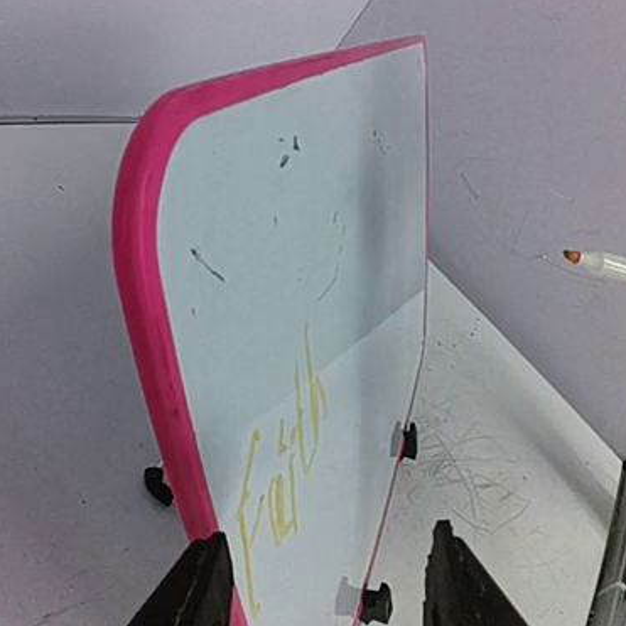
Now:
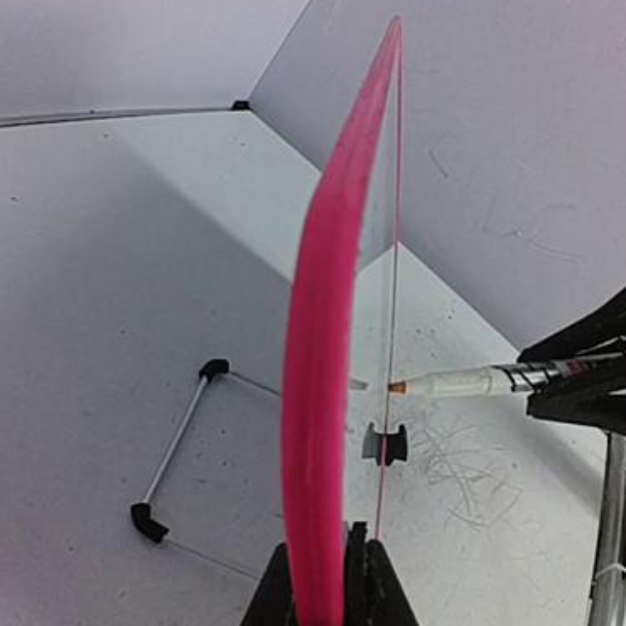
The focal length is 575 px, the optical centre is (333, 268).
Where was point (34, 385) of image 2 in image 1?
[66, 353]
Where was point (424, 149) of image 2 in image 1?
[456, 171]
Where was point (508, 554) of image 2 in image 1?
[510, 560]
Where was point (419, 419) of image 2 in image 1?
[432, 424]
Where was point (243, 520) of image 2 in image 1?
hidden
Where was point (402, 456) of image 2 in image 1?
[412, 455]
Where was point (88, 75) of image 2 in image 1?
[137, 81]
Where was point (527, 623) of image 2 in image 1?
out of view
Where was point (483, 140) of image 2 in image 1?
[513, 165]
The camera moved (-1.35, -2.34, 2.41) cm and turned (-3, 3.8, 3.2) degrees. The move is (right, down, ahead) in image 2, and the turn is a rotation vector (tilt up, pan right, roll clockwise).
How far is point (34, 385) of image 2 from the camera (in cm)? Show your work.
Match in image 1: (66, 353)
Lens distortion: too large to triangulate
Depth ≈ 31.8 cm
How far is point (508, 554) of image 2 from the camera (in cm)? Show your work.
Match in image 1: (510, 560)
Lens distortion: too large to triangulate
Depth ≈ 43.6 cm
